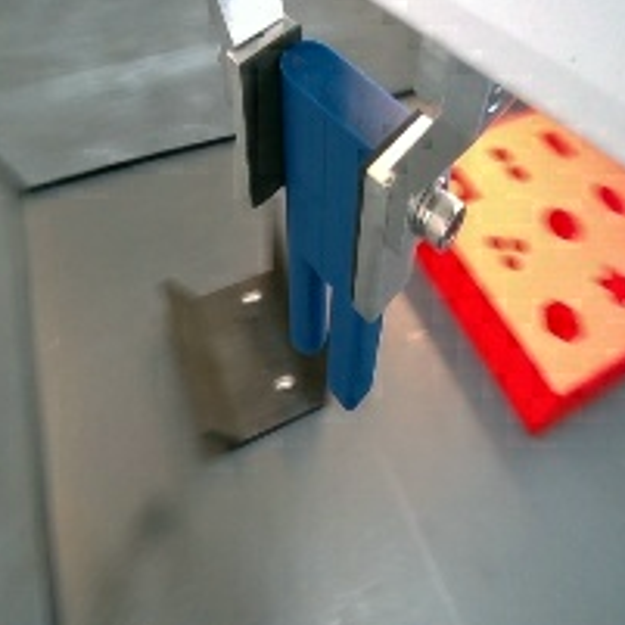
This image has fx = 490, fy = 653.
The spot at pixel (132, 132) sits 21.0 in from the camera.
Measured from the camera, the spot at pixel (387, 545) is 13.8 in away.
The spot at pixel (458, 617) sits 13.0 in from the camera.
